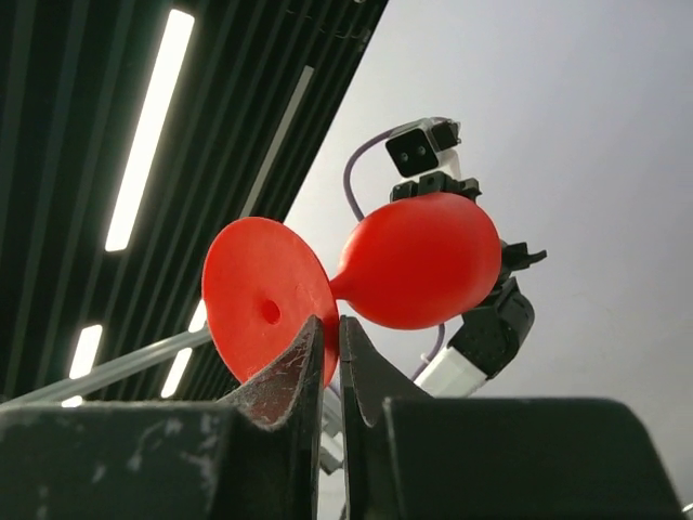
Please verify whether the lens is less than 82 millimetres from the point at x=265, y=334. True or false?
false
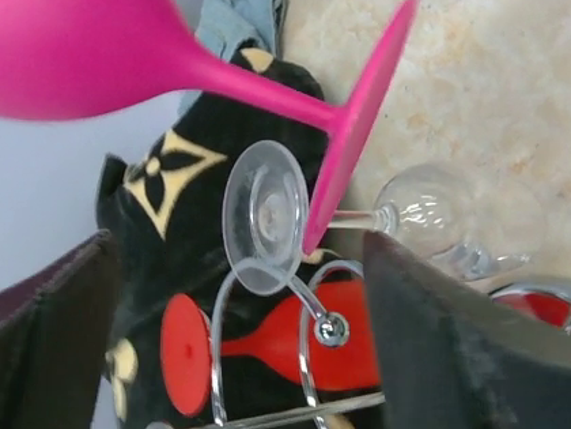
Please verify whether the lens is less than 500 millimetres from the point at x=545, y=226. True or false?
true
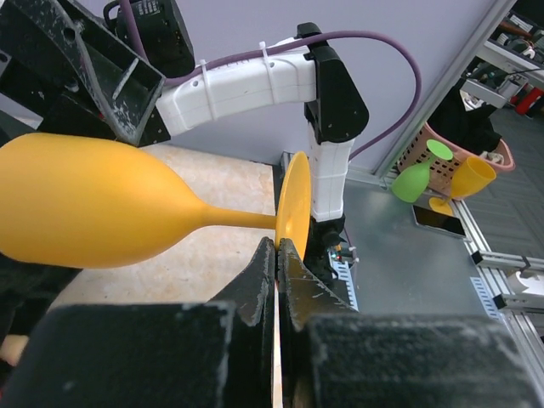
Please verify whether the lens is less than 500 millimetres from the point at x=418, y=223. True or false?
false
